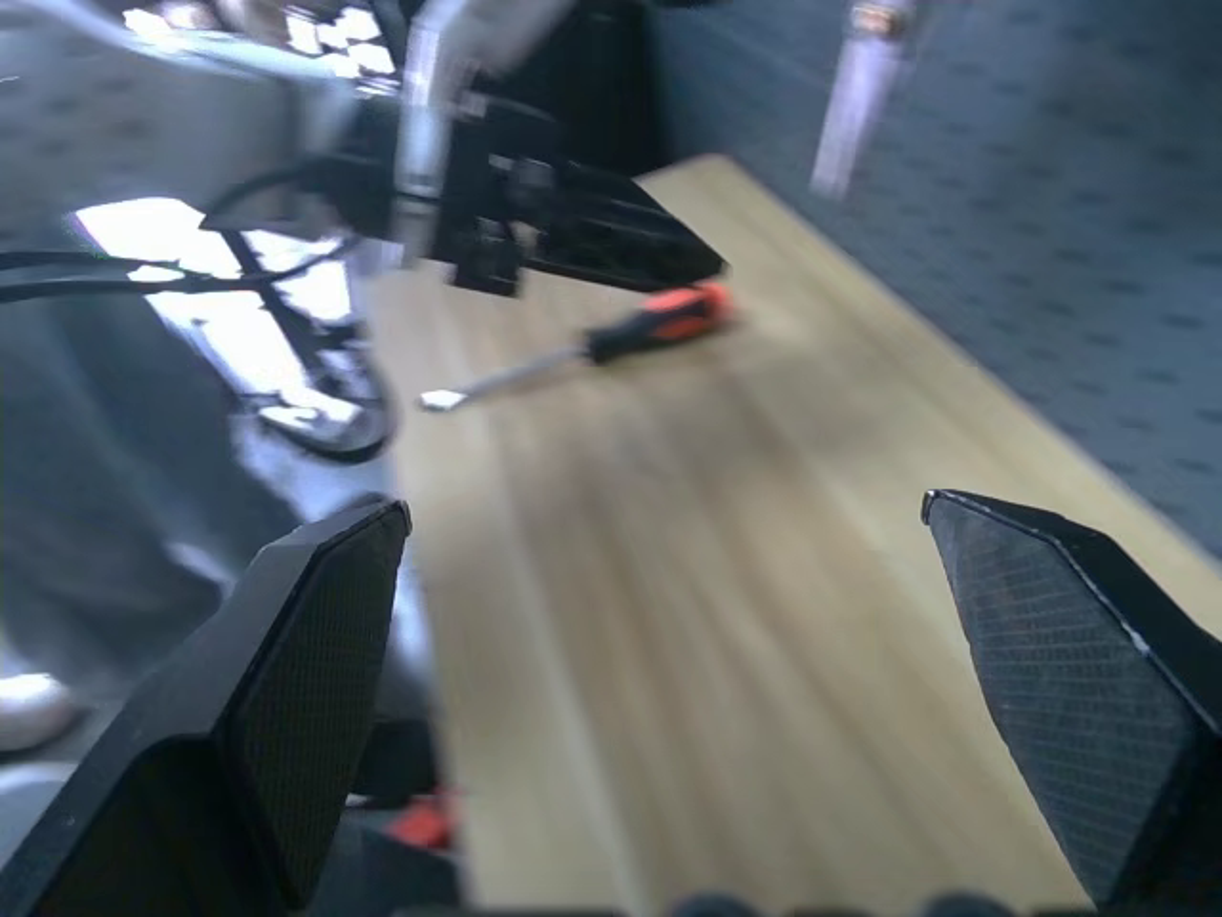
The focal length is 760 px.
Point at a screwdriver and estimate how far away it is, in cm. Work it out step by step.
Pixel: (676, 316)
Endpoints: (418, 403), (728, 300)
Size in pixels = √((728 - 418)² + (403 - 300)²) = 327 px
True size ≈ 18.7 cm
Distance from the camera = focal length × true size / size in pixels = 760 × 18.7 / 327 = 43.5 cm
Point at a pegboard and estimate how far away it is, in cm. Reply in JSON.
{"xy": [1033, 201], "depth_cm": 30.1}
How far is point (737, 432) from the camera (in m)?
0.367
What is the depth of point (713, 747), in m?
0.265
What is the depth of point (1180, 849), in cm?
6.2
